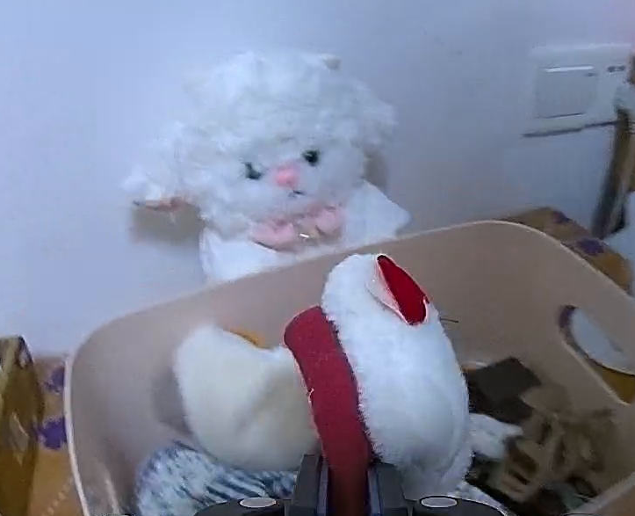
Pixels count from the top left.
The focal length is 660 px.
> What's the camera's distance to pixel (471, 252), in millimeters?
approx. 392 mm
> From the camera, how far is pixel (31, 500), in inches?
approx. 14.5 in
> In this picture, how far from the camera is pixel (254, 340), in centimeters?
approx. 36.8 cm
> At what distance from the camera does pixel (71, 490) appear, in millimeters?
approx. 376 mm
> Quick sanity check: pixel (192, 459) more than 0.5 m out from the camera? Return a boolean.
false
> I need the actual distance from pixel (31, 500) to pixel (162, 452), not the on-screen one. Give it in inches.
approx. 4.0 in
